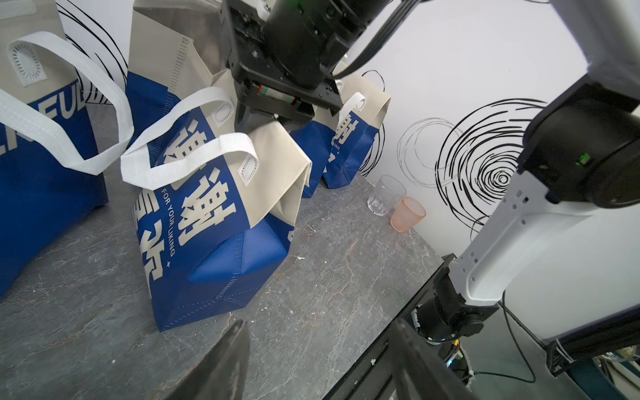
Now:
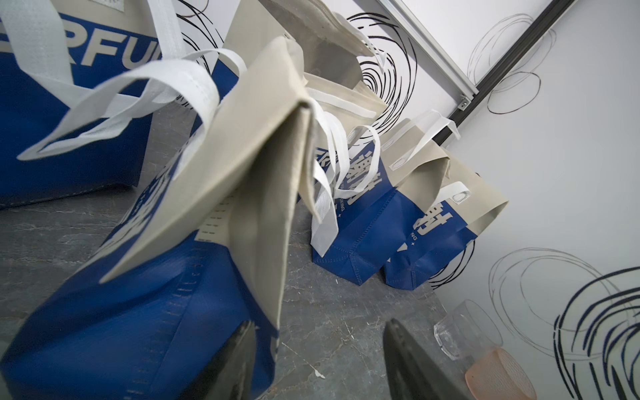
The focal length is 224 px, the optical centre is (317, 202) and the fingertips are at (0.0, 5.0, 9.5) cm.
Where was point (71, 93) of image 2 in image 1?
[88, 166]
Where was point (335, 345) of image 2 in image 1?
[305, 240]
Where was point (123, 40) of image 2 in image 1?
[56, 100]
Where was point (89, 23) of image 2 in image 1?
[33, 103]
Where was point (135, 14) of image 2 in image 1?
[54, 74]
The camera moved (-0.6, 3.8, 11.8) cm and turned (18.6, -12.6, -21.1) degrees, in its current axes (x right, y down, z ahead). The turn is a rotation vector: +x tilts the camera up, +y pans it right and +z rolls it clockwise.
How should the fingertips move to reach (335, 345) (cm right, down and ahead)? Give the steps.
In image 1: (305, 240)
Lens distortion: small, but non-square pixels can throw off triangulation
Depth ~ 31.8 cm
Right of the camera ~ 2.5 cm
Down from the camera ~ 19.1 cm
Offset = (right, down, depth) - fingertips = (2.5, 19.1, 31.8) - (0.0, 5.0, 9.5) = (2.5, 14.1, 22.3) cm
If I closed now, would that point be between the fingertips? no
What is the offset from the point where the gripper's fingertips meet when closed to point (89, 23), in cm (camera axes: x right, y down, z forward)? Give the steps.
In image 1: (33, 103)
Lens distortion: small
With the camera's turn undone = (33, 103) rotated by (-18.6, 12.6, 21.1) degrees = (182, 130)
Shift in y = 130 - 23 = 107 px
Pixels from centre = 130 - 202 = -72 px
Depth = (focal length * move down - pixels from centre * move ahead) / shift = (224 * 3.8 - (-72) * 11.8) / 107 = (851.2 - (-849.6)) / 107 = 1700.8 / 107 = 15.9 cm
Right of the camera ~ -16.3 cm
Down from the camera ~ -12.0 cm
Offset = (right, down, depth) - fingertips = (-16.3, -12.0, 15.9) - (0.0, 5.0, 9.5) = (-16.3, -17.0, 6.4) cm
If I closed now, would that point be between the fingertips? no
